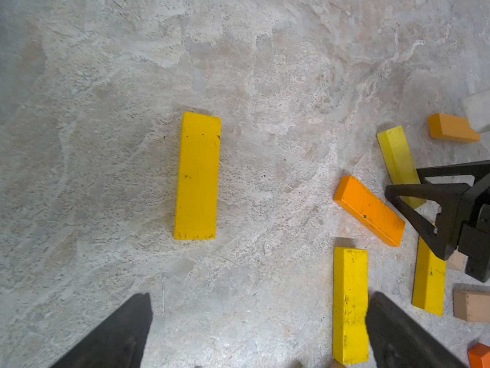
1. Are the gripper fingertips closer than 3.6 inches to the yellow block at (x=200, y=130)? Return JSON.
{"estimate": false}
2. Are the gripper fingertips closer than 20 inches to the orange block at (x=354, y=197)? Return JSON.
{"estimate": true}
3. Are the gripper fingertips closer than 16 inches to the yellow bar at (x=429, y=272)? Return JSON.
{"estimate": true}
